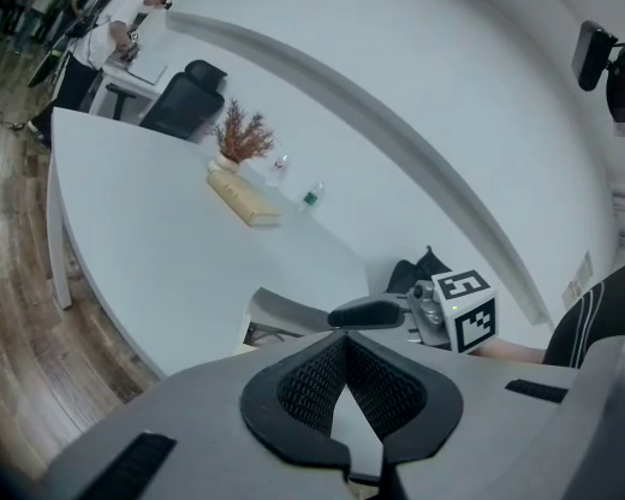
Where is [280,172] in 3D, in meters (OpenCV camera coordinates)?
(-0.191, -0.445, 1.004)

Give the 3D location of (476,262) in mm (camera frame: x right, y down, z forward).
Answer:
(1084, 96, 924)

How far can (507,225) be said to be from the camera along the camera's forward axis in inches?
27.61

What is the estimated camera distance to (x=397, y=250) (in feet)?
3.34

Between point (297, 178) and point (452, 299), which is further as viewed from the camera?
point (297, 178)

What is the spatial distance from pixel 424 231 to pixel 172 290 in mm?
1146

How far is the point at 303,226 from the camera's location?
0.81 metres

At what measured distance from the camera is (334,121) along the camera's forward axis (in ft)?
3.00

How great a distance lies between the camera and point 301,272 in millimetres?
472

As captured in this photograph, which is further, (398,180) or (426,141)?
(398,180)

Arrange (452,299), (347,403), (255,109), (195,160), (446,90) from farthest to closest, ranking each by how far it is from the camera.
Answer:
(255,109), (446,90), (195,160), (347,403), (452,299)

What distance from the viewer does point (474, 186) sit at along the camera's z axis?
0.71m

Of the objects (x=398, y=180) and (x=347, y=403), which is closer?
(x=347, y=403)

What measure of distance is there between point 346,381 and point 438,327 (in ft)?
0.42

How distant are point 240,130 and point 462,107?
1.10 metres

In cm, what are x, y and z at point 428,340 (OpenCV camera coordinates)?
(11.6, 9.5, 15.3)

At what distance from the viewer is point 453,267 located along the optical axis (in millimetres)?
966

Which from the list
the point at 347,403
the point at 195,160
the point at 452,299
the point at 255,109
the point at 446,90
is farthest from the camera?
the point at 255,109

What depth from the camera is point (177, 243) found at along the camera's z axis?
26.8cm

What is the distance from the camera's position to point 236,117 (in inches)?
18.97

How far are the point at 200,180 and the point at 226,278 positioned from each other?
369 mm

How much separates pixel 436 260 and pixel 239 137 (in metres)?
1.03

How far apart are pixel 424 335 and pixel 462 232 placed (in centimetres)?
112.6
